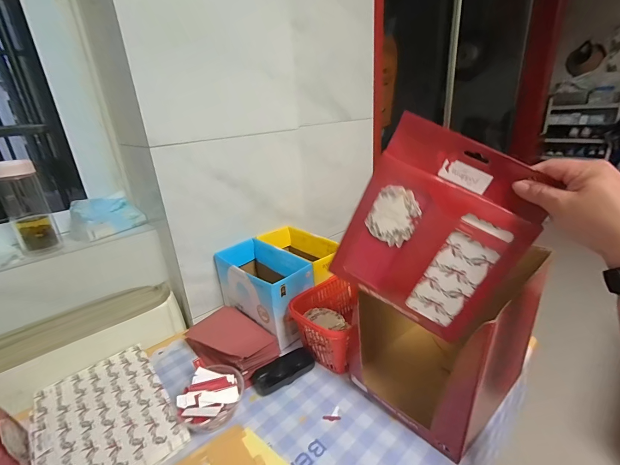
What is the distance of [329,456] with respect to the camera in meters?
0.443

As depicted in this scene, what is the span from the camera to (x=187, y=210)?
0.661 metres

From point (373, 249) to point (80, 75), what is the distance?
0.736 m

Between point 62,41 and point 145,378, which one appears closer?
point 145,378

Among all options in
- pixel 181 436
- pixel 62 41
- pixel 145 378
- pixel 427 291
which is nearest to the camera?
pixel 427 291

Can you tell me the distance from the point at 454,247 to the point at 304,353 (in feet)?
1.208

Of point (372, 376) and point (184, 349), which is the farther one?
point (184, 349)

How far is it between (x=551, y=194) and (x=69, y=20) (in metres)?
0.908

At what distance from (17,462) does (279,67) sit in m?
0.838

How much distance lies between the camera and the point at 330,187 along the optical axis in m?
1.109

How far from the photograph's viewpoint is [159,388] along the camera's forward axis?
0.539 m

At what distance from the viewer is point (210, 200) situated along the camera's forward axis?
2.269ft

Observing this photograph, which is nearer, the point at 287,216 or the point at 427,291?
the point at 427,291

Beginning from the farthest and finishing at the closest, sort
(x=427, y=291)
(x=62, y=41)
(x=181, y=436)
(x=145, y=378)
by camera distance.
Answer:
1. (x=62, y=41)
2. (x=145, y=378)
3. (x=181, y=436)
4. (x=427, y=291)

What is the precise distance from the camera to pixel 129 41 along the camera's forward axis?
21.04 inches

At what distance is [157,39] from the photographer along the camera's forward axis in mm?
551

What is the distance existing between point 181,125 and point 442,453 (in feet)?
2.276

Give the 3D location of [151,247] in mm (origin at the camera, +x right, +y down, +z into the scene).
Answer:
(-379, 35, 744)

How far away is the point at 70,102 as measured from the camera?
2.234 feet

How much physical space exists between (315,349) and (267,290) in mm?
144

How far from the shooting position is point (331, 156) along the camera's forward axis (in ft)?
3.585

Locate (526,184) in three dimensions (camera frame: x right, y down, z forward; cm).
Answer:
(23.3, -5.2, 33.6)

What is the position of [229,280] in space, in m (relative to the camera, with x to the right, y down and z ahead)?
(-0.183, 0.108, 0.703)
